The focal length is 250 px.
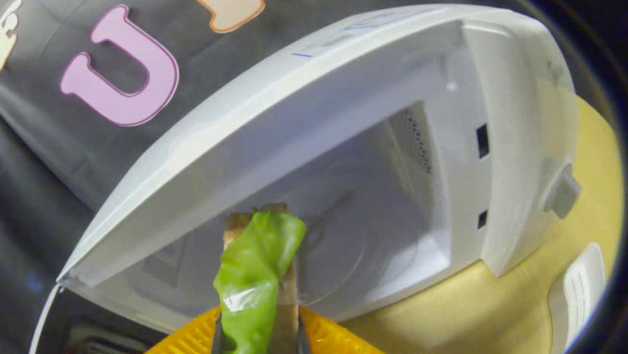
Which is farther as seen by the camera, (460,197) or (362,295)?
(362,295)

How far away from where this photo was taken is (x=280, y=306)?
10.8 centimetres

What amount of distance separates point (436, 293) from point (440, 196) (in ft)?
0.447

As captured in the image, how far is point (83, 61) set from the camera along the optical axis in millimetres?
306

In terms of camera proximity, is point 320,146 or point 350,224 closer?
point 320,146

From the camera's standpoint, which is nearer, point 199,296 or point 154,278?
point 154,278

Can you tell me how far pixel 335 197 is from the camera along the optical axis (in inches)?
12.90

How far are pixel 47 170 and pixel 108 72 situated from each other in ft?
1.565

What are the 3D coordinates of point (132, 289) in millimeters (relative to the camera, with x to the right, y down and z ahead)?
(-161, 115, 156)

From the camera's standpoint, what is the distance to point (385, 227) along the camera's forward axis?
258 mm

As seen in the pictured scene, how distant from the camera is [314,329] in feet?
0.328

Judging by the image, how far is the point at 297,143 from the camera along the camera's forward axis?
93 mm

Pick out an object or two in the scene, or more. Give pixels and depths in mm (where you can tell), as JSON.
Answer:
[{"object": "control knob", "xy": [562, 192]}, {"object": "white microwave", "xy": [300, 106], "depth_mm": 85}, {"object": "white ridged tray", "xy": [574, 299]}, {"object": "sandwich", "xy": [255, 284], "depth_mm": 96}]

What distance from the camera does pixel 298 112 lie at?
0.086m

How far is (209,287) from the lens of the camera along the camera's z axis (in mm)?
247

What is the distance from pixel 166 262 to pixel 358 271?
0.715 feet

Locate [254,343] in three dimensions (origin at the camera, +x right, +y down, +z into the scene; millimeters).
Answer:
(-21, 79, 79)

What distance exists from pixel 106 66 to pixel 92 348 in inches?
22.96
